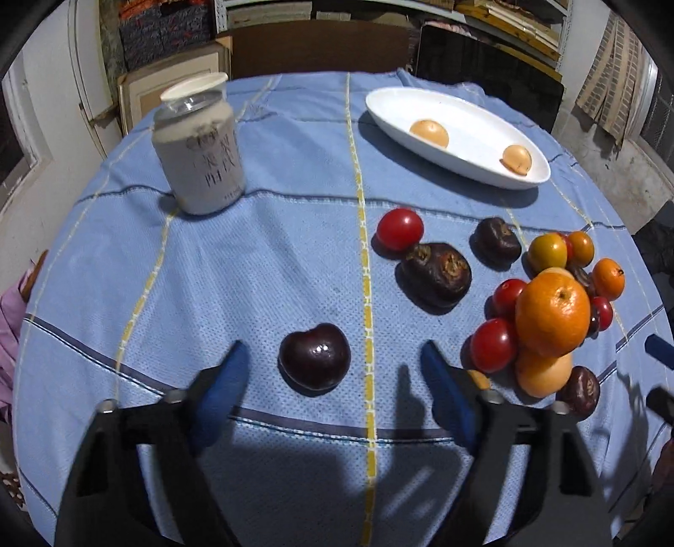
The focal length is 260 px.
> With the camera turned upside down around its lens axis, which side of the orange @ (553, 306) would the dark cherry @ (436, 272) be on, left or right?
Right
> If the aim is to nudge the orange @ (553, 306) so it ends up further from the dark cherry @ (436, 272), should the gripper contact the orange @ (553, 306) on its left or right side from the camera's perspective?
Left
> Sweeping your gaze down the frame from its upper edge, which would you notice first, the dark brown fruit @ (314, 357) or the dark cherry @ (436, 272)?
The dark cherry
